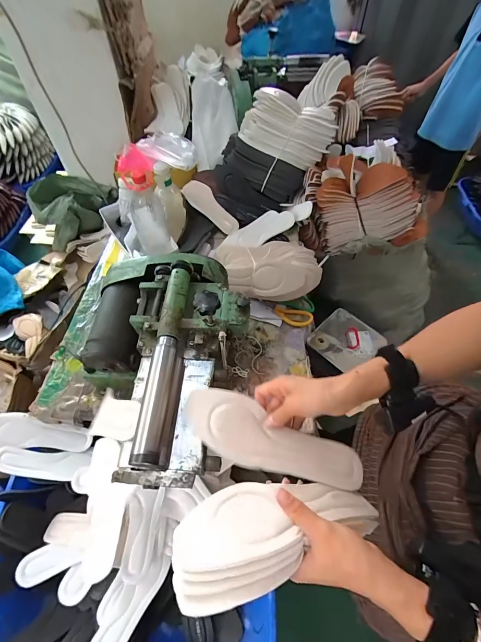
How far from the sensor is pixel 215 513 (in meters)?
0.323

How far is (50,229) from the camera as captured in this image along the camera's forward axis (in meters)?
1.401

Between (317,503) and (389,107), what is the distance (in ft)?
3.950

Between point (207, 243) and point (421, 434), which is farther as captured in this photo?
point (207, 243)

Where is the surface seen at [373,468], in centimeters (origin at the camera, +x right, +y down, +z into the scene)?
(22.2, 24.8, 51.4)

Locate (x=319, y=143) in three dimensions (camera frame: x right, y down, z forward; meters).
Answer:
(0.225, -0.509, 0.881)

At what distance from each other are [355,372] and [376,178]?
2.129ft

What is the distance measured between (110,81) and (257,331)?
104.7 cm

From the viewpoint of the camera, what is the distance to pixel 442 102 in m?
1.320

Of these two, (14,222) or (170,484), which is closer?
(170,484)

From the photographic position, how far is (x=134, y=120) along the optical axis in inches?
41.78

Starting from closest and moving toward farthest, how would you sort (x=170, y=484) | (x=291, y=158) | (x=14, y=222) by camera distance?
(x=170, y=484), (x=291, y=158), (x=14, y=222)

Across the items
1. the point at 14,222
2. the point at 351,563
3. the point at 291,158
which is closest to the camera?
the point at 351,563

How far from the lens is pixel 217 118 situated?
1058mm

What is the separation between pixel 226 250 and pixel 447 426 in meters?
0.641

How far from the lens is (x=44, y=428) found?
2.395 ft

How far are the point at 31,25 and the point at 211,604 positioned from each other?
4.851 ft

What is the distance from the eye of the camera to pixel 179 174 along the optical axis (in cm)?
100.9

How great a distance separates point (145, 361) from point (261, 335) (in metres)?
0.311

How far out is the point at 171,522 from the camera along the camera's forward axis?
2.149 feet

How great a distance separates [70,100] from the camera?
3.965ft

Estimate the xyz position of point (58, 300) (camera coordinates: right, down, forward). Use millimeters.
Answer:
(-795, -90, 1339)

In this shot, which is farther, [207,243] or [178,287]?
[207,243]
